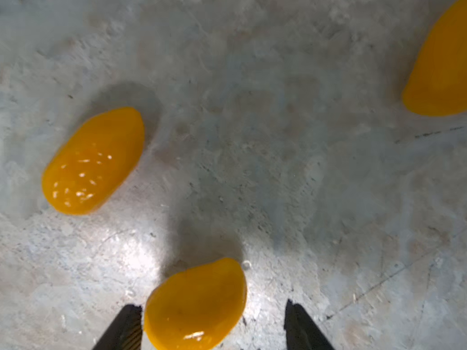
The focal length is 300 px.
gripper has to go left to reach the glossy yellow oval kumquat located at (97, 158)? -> Yep.
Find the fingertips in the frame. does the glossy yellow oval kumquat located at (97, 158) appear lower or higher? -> Higher.
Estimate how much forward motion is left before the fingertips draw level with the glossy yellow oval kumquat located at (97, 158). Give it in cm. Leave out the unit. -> 1.8
